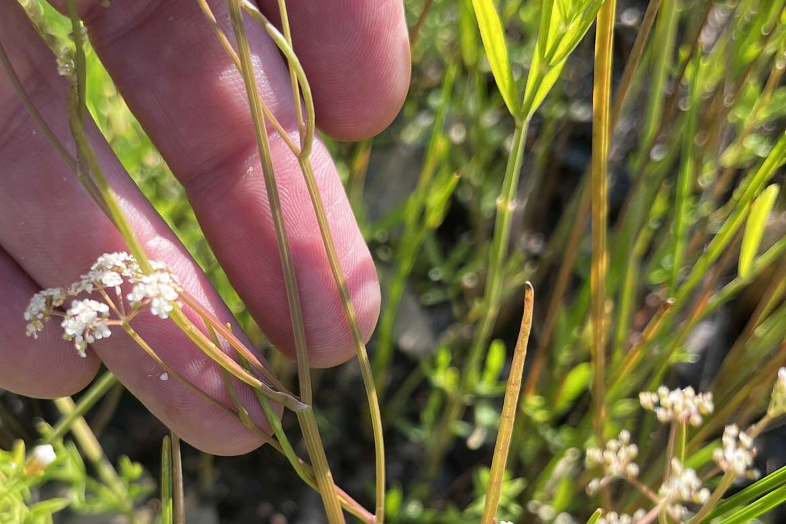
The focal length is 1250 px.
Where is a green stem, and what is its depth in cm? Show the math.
Location: (487, 300)
Endpoints: (432, 474), (525, 121)
Apparent size = sqrt((525 - 432)^2 + (474 - 121)^2) = 365 px
Real size ≈ 5.6 cm
Depth = focal length * real size / apparent size = 1250 * 5.6 / 365 = 19.2 cm
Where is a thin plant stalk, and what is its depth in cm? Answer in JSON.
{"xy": [297, 316], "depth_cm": 16.3}
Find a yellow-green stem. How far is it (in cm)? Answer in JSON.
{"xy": [602, 135], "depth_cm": 16.2}
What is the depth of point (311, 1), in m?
0.202
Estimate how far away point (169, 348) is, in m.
0.193
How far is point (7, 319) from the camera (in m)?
0.207
